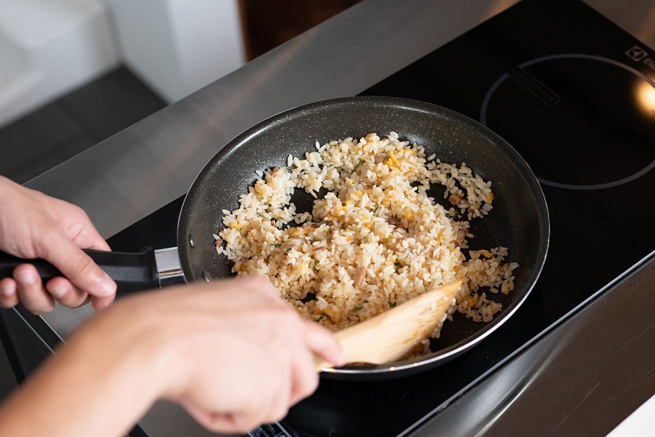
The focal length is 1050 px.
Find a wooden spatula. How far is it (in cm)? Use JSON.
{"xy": [395, 329], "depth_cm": 72.1}
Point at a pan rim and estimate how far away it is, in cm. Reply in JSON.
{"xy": [403, 106], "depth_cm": 84.7}
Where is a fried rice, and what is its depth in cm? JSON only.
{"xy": [366, 231], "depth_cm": 80.8}
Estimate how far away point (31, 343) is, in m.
0.78
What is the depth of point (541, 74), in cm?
92.5
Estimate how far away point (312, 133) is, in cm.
85.9
